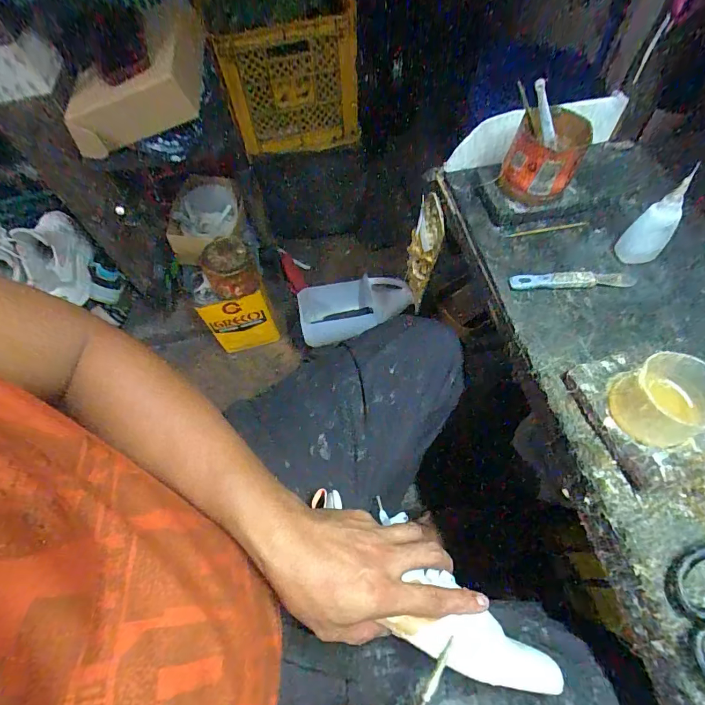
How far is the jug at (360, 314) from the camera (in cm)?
95.7
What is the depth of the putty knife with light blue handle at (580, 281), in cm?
44.6
